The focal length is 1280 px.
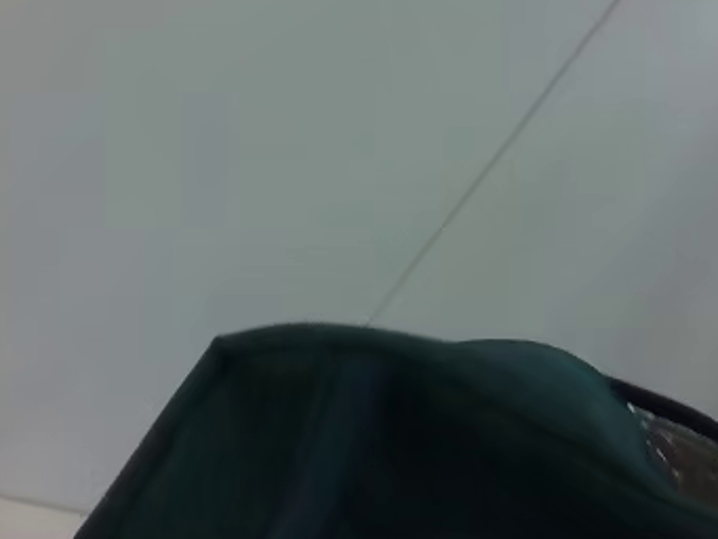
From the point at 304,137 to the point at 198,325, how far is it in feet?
0.334

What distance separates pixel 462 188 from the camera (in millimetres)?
675

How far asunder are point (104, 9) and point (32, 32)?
0.092 ft

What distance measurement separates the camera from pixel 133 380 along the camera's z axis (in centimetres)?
58.6

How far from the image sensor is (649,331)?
950mm

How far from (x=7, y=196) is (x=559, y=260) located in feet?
1.335

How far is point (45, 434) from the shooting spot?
1.863ft

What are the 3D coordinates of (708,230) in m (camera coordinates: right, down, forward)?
(0.249, -0.028, 0.918)

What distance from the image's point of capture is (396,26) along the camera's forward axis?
1.843ft

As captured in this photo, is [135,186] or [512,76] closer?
[135,186]

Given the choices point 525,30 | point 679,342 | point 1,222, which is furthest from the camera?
point 679,342

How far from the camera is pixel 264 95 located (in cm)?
53.2

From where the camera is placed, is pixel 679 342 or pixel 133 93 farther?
pixel 679 342

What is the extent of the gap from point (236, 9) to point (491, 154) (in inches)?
8.72

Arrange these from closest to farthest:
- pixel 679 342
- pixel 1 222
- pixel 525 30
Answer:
pixel 1 222
pixel 525 30
pixel 679 342

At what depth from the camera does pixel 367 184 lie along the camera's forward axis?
0.616m

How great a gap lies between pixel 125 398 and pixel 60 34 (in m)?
0.201

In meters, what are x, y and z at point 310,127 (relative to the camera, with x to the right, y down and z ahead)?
(-0.021, -0.063, 0.563)

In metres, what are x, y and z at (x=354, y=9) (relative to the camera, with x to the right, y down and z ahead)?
(-0.002, -0.110, 0.538)

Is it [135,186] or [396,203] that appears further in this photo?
[396,203]

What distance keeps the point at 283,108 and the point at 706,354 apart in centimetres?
61.7

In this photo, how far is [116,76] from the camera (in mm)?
473

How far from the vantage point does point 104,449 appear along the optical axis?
1.974 feet
